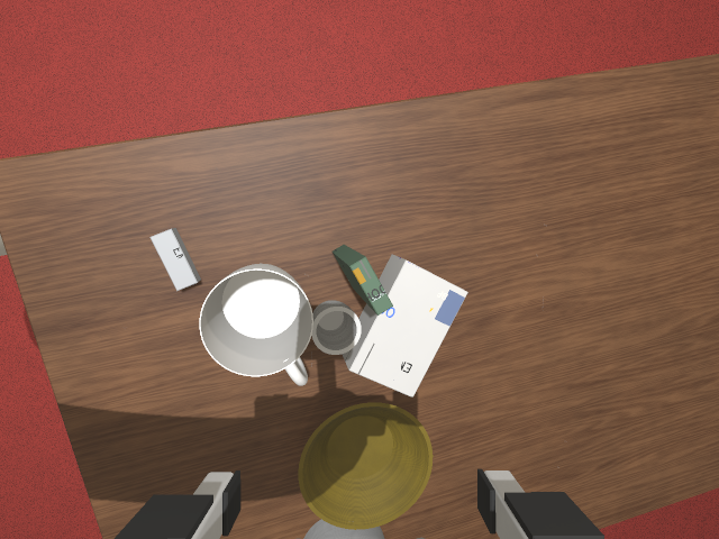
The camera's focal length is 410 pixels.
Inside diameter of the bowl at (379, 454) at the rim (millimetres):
132 millimetres
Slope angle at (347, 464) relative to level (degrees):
0°
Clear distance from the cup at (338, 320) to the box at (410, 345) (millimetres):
6 millimetres
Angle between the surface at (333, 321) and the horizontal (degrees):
1°
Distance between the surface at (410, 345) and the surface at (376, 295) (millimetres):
100 millimetres
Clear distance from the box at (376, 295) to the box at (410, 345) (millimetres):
12 millimetres
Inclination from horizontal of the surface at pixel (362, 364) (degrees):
0°
